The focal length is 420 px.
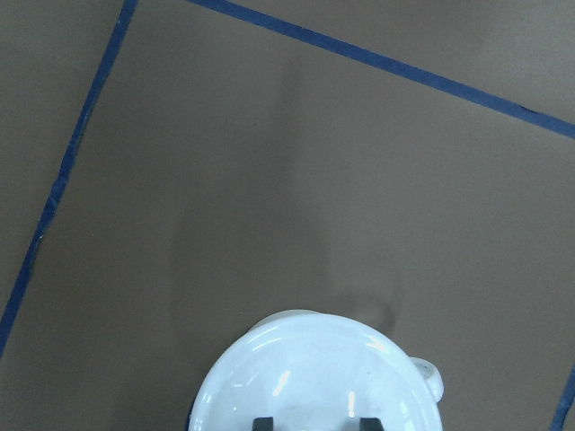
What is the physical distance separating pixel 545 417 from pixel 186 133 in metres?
0.330

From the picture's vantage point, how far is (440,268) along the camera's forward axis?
0.300 metres

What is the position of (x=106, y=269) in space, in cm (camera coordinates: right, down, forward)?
(-13.4, 3.9, 30.9)

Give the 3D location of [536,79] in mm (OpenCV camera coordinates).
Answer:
(180, -100, 300)

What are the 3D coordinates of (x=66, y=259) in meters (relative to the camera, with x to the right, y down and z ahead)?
(-0.164, 0.031, 0.310)

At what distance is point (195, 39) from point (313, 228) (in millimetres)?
166

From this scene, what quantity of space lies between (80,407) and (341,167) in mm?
261

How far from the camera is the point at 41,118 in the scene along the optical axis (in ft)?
1.032

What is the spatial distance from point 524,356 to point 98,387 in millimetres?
309

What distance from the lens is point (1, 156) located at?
315 millimetres

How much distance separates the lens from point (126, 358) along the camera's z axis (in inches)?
12.06

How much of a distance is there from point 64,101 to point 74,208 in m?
0.082

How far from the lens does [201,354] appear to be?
0.304 metres

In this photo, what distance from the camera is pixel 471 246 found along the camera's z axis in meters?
0.299

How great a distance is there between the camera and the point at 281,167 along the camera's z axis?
0.306 m

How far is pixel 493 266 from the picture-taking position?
0.979 ft

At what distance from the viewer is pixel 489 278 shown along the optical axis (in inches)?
11.75

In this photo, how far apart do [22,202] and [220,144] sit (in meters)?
0.156
